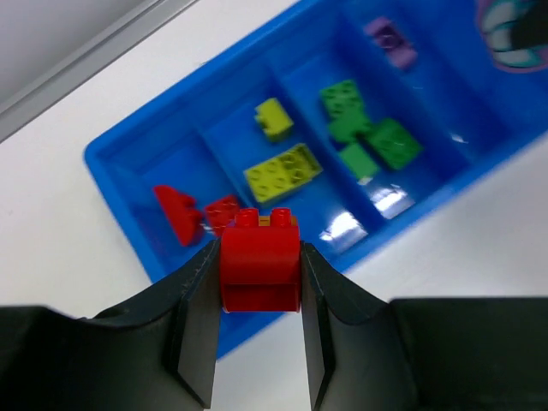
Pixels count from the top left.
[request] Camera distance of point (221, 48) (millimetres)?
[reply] 364
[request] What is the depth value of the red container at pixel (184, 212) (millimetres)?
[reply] 305
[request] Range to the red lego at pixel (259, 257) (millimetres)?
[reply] 130
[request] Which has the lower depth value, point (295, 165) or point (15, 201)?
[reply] point (295, 165)
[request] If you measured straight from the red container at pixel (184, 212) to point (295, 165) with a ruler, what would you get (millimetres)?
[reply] 109
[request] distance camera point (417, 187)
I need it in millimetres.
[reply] 317
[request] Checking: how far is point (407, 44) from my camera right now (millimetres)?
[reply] 317
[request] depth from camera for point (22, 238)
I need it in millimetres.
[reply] 353
